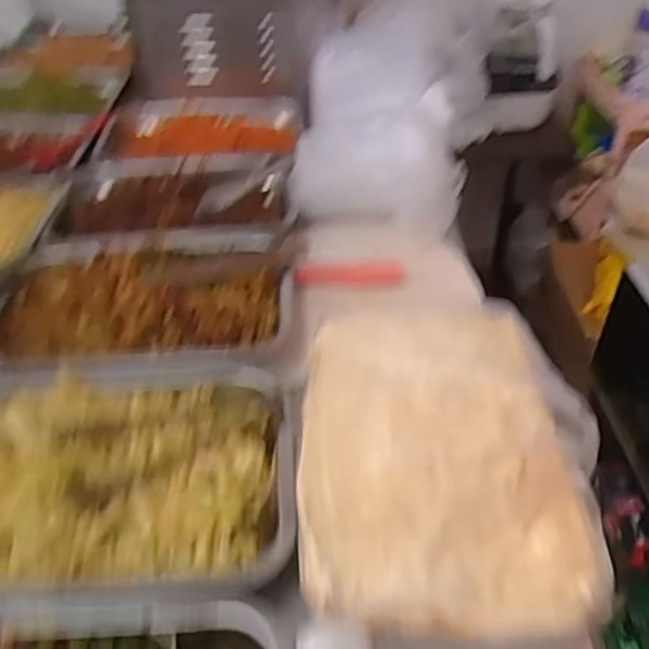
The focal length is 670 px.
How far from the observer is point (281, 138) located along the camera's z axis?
3.200 ft

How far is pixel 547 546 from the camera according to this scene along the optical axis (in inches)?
17.26

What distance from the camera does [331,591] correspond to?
42.5 cm

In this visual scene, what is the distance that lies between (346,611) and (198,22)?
829mm

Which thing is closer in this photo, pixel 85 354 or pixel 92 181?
pixel 85 354

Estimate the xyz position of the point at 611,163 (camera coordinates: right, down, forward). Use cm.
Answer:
(64.5, -36.1, 150.3)

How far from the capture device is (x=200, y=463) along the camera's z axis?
19.88 inches

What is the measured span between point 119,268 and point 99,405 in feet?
0.609

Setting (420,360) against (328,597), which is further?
(420,360)

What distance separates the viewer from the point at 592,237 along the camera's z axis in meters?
1.536

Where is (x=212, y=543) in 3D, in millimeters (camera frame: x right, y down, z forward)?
(-76, 150, 456)

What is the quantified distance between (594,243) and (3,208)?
124.7 cm

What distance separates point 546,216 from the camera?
5.680ft

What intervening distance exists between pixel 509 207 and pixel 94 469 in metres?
1.395

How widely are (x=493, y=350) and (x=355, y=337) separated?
114mm

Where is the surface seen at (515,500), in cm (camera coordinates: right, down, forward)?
(13.0, 12.0, 45.5)

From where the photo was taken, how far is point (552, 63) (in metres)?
1.496

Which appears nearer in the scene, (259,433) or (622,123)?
(259,433)

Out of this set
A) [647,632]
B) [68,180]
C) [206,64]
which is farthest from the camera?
[647,632]

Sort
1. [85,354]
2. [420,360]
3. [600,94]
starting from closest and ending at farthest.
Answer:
[420,360], [85,354], [600,94]

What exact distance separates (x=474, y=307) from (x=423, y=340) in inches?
2.95

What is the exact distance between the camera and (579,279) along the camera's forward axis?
158.3 cm

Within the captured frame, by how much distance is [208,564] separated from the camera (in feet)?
1.489
